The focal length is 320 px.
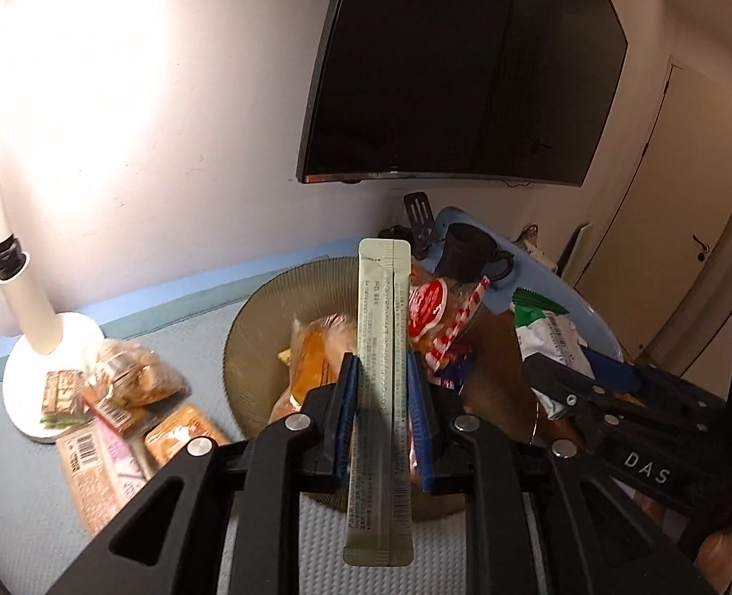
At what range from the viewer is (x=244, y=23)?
0.732 ft

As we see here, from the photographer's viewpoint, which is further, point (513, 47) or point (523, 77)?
point (523, 77)

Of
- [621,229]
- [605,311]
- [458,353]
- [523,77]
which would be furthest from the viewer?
[605,311]

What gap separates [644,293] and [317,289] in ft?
8.298

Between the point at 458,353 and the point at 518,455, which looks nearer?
the point at 518,455

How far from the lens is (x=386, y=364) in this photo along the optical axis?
0.382 feet

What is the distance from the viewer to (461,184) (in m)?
0.619

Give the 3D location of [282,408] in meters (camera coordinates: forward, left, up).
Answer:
(0.205, 0.057, -0.076)

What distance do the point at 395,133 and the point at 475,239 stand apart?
20.9 centimetres

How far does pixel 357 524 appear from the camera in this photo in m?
0.089

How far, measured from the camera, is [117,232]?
0.282 m

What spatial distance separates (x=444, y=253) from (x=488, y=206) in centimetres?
38.9

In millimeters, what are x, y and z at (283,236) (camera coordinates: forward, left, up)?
(443, 118, 87)

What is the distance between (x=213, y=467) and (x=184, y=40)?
0.352 meters

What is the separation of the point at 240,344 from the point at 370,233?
0.362 metres

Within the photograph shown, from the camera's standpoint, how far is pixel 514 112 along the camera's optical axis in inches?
15.50

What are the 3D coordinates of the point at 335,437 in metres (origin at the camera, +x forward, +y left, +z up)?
(0.080, 0.008, -0.037)

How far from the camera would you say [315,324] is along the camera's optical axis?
0.278 m

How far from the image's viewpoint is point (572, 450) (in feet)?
0.204

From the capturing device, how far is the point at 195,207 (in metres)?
0.334

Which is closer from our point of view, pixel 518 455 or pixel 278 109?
pixel 518 455

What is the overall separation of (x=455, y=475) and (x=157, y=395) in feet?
0.831

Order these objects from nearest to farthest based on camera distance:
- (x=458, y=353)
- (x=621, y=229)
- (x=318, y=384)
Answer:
(x=318, y=384), (x=458, y=353), (x=621, y=229)
